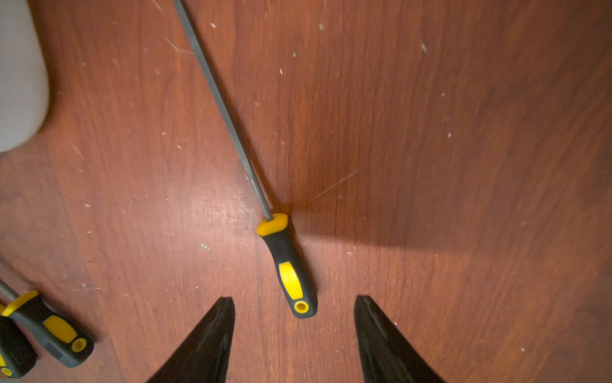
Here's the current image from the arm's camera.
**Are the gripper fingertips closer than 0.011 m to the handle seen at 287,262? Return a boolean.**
false

